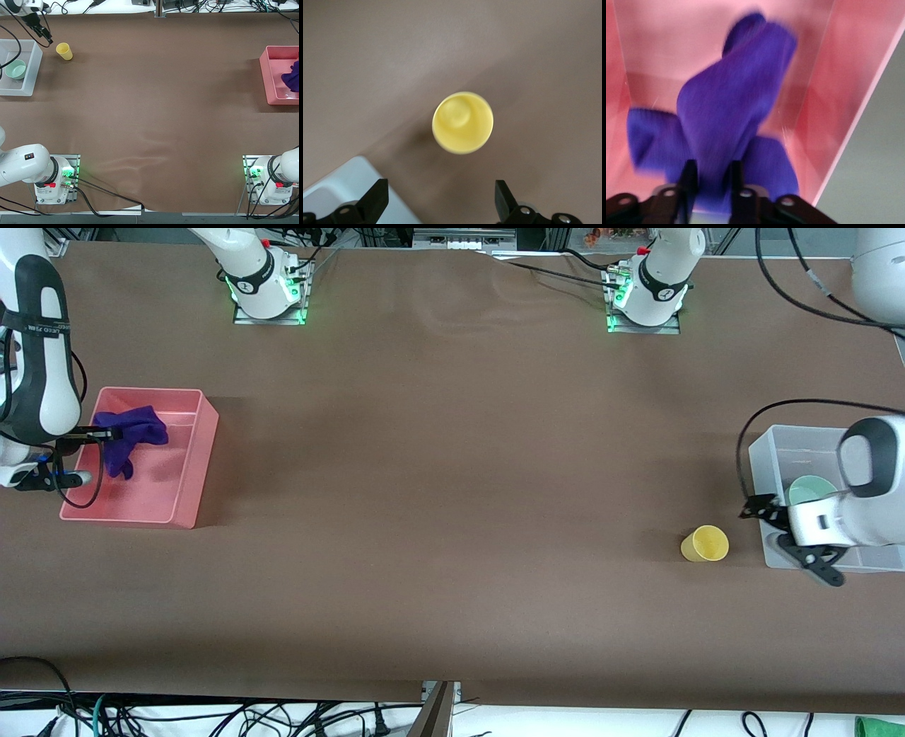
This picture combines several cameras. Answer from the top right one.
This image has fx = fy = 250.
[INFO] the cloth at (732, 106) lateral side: right
